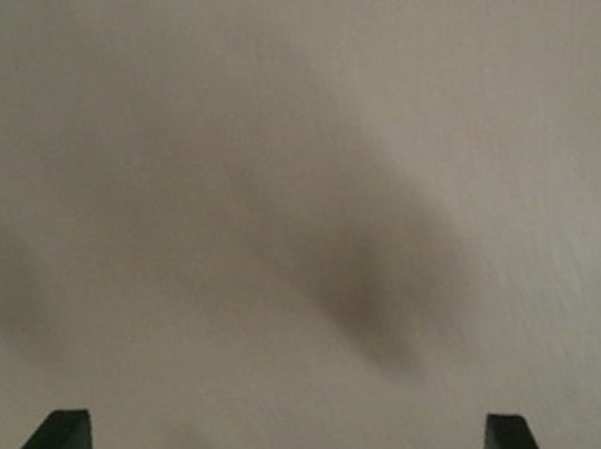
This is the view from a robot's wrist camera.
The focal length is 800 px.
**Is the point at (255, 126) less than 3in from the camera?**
nope

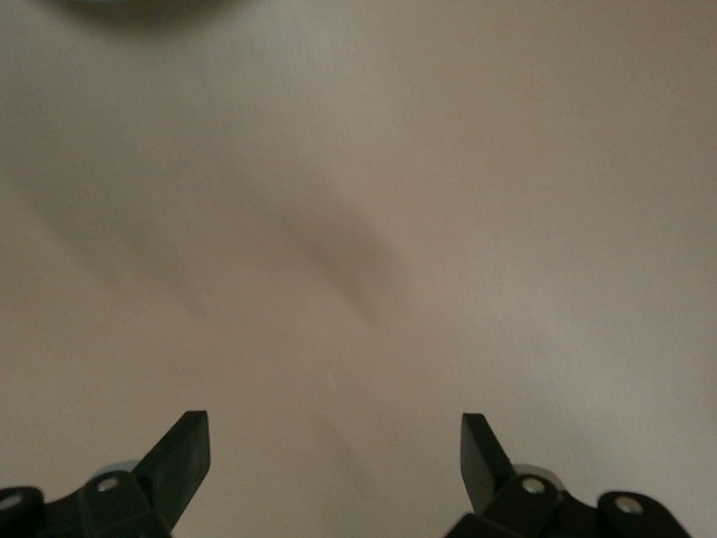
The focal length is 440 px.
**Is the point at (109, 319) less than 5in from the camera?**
nope

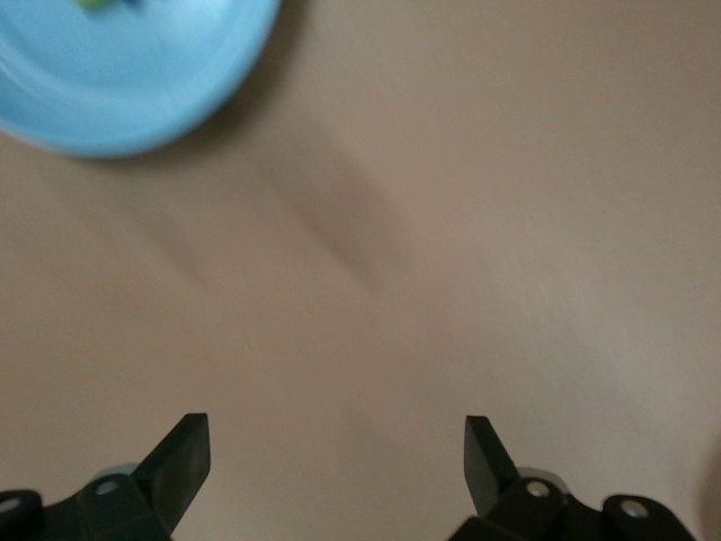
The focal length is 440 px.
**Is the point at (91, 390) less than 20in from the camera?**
yep

